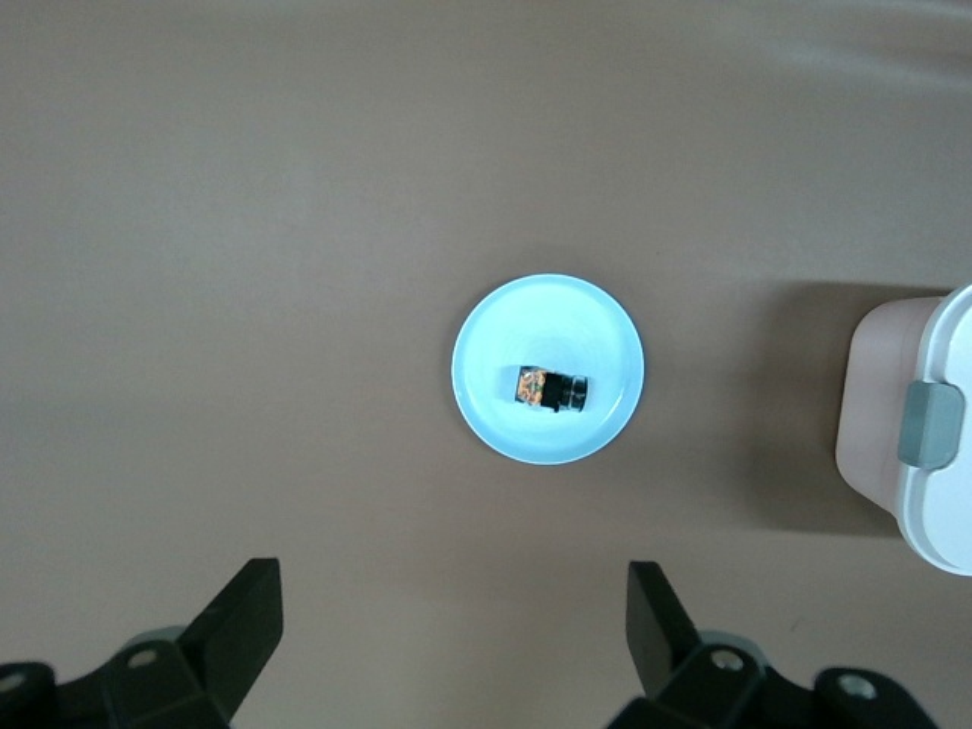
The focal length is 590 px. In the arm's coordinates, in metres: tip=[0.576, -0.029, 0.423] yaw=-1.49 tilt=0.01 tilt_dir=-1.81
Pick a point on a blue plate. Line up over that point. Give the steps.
Blue plate: at (555, 322)
Spot straight below the gripper: (478, 395)
Error right in the image: about 0.077 m
Error up in the image: about 0.071 m
Image right, in the arm's axes = (cos(yaw), sin(yaw)) = (cos(-1.49), sin(-1.49)) = (0.081, -0.997)
Image up, in the arm's axes = (-sin(yaw), cos(yaw)) = (0.997, 0.081)
Move = error right * image right + error up * image up = 0.077 * (0.081, -0.997) + 0.071 * (0.997, 0.081) = (0.077, -0.071) m
New position = tip + move = (0.576, -0.029) + (0.077, -0.071) = (0.653, -0.100) m
Distance to move = sqrt(0.077^2 + (-0.071)^2) = 0.105 m
Lined up before moving (within 0.02 m)? 0.105 >= 0.02, so no
